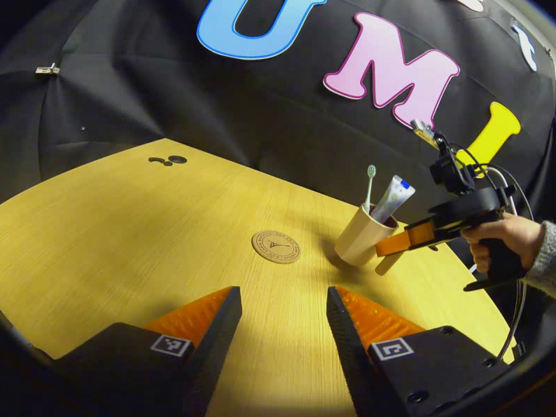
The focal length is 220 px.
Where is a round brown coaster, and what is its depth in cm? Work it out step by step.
Pixel: (275, 246)
Edges: (253, 235), (297, 257)
Span in pixels = √((297 - 253)² + (257 - 235)²) = 49 px
True span ≈ 8.7 cm
Distance from the camera = focal length · true span / span in pixels = 220 · 8.7 / 49 = 39.1 cm
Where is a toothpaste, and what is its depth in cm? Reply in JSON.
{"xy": [399, 190], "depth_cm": 33.4}
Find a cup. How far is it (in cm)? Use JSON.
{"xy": [365, 232], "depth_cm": 34.2}
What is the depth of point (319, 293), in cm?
30.0
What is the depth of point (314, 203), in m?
0.624
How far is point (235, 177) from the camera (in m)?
0.590
